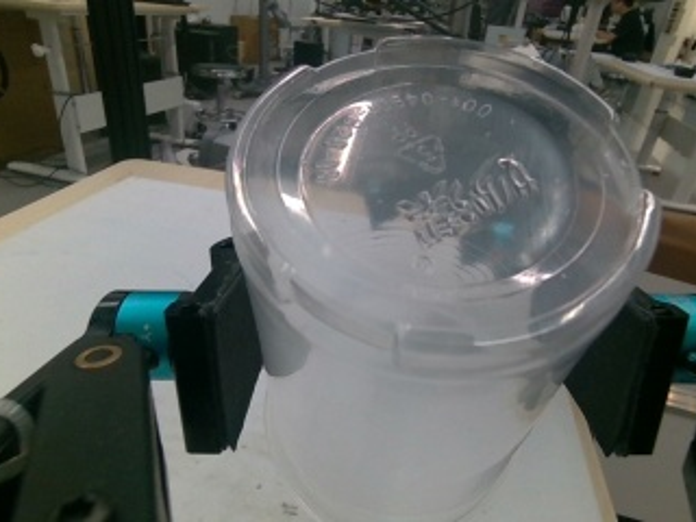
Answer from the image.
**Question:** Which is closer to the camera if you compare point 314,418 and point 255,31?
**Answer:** Point 314,418

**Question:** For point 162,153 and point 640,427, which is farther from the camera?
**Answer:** Point 162,153

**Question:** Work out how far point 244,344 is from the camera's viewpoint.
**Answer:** About 90 millimeters

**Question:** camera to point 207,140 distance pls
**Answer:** About 2117 millimeters

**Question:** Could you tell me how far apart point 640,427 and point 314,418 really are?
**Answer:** About 61 millimeters

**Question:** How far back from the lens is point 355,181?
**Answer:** About 79 millimeters

